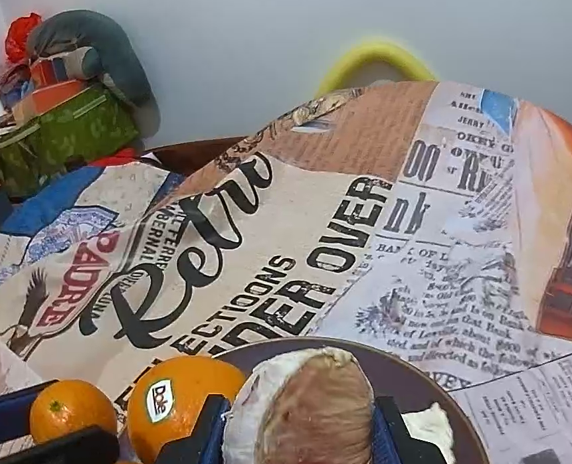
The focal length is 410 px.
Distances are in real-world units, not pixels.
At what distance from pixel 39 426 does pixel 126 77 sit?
5.099 feet

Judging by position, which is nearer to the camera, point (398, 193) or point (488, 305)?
point (488, 305)

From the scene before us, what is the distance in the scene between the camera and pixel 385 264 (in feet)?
1.05

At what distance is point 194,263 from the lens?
370 millimetres

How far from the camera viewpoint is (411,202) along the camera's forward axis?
0.38 m

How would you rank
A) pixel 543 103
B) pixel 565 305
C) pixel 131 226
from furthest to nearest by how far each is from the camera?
pixel 543 103, pixel 131 226, pixel 565 305

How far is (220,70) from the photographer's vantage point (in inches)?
55.86

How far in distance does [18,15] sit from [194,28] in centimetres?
101.0

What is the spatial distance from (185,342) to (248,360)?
0.06 metres

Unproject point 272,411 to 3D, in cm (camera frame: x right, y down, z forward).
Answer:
(-0.3, 4.1, 8.9)

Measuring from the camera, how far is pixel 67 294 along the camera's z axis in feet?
1.11

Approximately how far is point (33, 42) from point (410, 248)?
1733 mm

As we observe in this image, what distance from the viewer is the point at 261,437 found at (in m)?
0.09

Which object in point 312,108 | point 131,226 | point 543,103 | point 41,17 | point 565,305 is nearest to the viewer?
point 565,305

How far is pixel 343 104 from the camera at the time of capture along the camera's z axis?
0.49 meters

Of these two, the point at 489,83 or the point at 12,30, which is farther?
the point at 12,30

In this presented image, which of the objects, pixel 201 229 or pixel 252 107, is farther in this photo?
pixel 252 107

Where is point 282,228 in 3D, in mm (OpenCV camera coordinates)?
(-4, -3, 389)

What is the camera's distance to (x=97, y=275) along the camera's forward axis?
35.2 centimetres

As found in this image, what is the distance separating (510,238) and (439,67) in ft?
3.51

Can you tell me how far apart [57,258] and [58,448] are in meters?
0.31

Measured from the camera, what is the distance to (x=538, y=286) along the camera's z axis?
9.98 inches

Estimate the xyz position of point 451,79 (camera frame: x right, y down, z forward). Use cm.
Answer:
(51.4, -50.8, 118.1)
